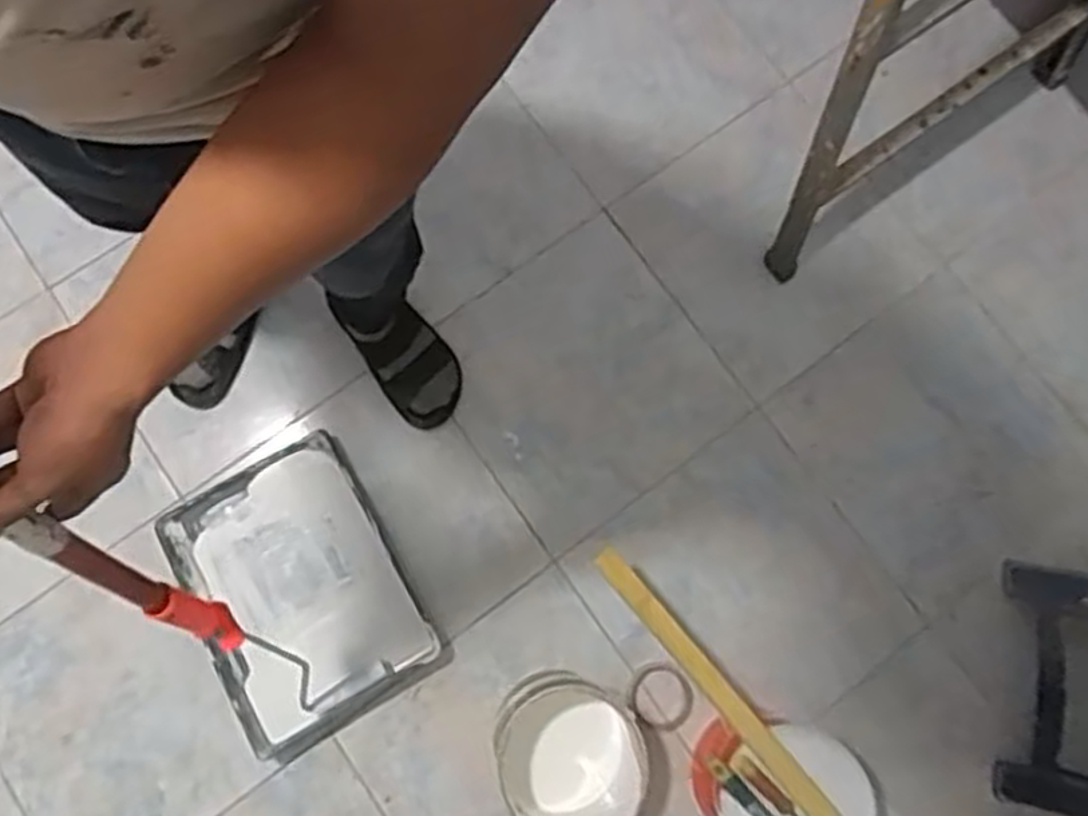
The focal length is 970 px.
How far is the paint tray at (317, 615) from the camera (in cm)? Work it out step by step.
Endpoints: (234, 468), (362, 717)
Real size ≈ 39.3 cm
Size in the image = √((362 − 234)² + (717 − 468)²) = 280 px
Distance = focal length × real size ÷ size in the image = 970 × 39.3 ÷ 280 = 136.1 cm
